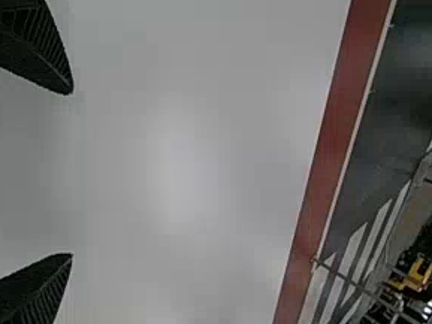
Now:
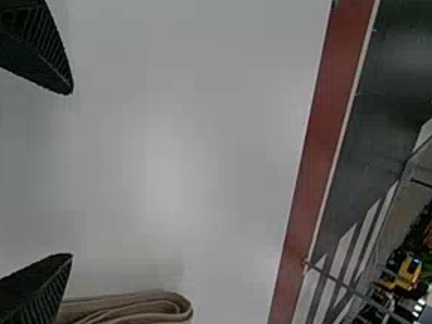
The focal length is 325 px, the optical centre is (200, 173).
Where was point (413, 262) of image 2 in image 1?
[424, 263]
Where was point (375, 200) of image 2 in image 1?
[387, 200]
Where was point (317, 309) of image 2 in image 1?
[325, 306]
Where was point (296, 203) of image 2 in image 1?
[307, 200]
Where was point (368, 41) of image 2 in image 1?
[384, 37]
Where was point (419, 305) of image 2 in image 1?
[428, 307]
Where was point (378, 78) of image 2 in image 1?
[394, 75]
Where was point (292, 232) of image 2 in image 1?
[301, 229]
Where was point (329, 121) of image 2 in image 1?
[342, 118]
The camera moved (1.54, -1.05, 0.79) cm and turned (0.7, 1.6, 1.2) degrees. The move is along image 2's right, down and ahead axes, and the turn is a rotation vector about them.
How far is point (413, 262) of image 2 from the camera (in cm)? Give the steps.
In image 1: (424, 263)
Lens distortion: small
Corrected for the turn = (424, 263) rotated by (-0.7, -1.6, -1.2) degrees = (413, 261)
Shift in y = 261 - 262 = -1 px, too small to triangulate
Depth by eye ≈ 763.3 cm
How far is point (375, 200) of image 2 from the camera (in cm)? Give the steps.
In image 1: (387, 200)
Lens distortion: small
Corrected for the turn = (387, 200) rotated by (-0.7, -1.6, -1.2) degrees = (376, 200)
Shift in x = 376 - 375 = 1 px, too small to triangulate
Depth by eye ≈ 496.4 cm
